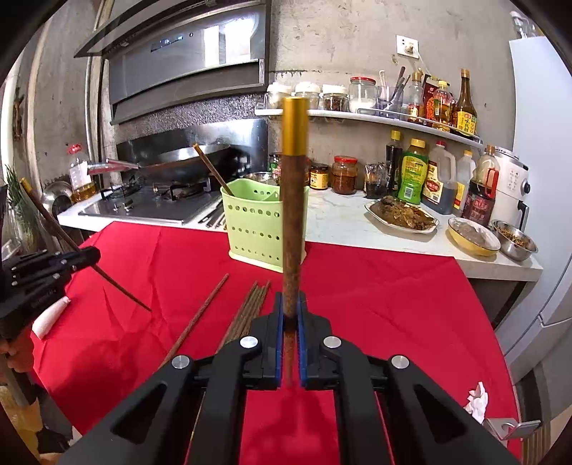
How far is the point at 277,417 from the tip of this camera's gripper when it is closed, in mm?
152

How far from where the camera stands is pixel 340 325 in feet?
0.938

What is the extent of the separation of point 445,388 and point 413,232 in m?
0.422

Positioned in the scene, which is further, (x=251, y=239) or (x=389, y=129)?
(x=389, y=129)

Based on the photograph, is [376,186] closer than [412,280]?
No

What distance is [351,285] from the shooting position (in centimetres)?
35.5

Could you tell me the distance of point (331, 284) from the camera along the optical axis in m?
0.359

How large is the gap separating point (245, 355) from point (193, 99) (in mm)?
975

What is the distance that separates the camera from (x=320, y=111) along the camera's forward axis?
0.583 metres

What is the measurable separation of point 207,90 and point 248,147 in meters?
0.306

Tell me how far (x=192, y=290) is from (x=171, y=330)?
3.37 inches

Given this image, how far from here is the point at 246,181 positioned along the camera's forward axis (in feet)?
1.345

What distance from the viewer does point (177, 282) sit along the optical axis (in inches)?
13.90

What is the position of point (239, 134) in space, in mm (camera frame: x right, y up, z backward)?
(-199, 441, -793)

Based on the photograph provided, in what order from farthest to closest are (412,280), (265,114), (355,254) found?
1. (265,114)
2. (355,254)
3. (412,280)

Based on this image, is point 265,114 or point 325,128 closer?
point 265,114

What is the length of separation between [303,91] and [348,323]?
66.8cm

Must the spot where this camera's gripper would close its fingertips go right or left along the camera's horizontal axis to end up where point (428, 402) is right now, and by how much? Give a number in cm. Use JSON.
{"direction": "right", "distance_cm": 3.9}

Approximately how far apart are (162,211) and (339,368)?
69.9cm

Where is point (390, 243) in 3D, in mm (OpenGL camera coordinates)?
(235, 2, -475)

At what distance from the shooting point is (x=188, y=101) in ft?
2.323

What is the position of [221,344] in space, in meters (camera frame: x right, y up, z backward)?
(-0.086, -0.127, -0.251)

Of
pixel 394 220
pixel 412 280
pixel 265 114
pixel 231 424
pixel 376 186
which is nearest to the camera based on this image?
pixel 231 424

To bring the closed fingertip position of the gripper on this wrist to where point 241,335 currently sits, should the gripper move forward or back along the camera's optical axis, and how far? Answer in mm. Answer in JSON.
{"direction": "forward", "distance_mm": 138}

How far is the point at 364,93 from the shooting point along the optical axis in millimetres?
551

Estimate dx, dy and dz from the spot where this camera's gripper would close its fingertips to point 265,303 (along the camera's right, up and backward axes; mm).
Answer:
(-36, -51, -193)

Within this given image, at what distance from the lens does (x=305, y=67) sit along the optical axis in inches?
23.95
